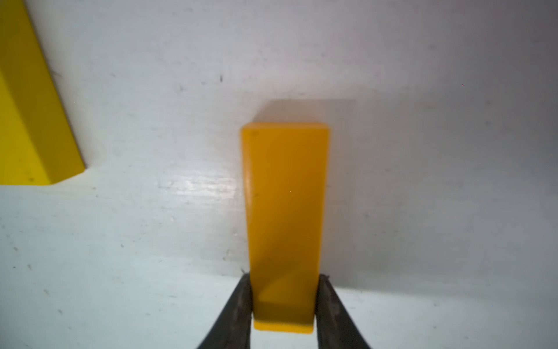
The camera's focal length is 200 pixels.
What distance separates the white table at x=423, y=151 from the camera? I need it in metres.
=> About 0.074 metres
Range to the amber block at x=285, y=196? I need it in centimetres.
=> About 7.0 centimetres
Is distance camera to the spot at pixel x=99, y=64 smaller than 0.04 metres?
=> Nope
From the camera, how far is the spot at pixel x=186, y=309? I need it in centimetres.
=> About 11.3 centimetres
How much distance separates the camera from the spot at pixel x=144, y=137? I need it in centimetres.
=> About 7.9 centimetres
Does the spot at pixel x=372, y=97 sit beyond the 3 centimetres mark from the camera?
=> Yep
